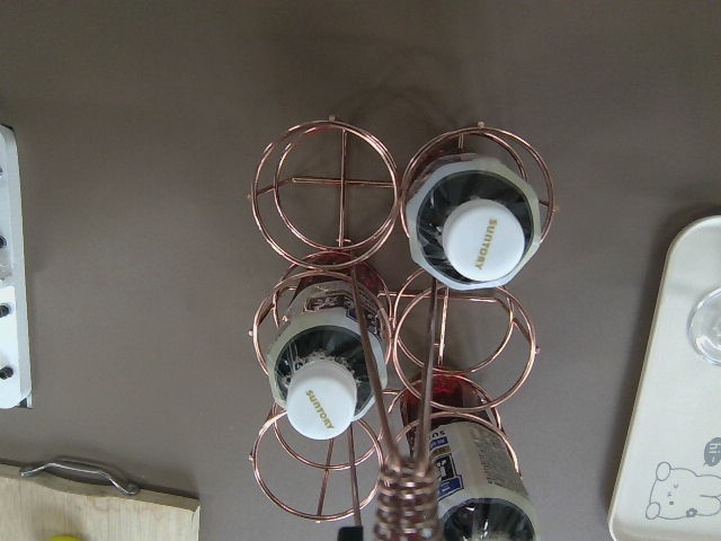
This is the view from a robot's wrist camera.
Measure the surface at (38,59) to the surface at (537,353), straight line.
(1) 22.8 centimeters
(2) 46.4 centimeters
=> (2) 46.4 centimeters
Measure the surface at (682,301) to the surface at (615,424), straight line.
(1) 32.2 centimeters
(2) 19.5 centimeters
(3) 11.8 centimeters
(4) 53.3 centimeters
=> (3) 11.8 centimeters
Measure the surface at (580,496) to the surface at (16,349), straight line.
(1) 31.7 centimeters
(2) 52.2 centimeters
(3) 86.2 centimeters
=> (2) 52.2 centimeters
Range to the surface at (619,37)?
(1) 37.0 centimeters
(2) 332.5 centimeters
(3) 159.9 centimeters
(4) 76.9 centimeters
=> (1) 37.0 centimeters
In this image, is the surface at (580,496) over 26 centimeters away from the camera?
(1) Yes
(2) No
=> (1) Yes
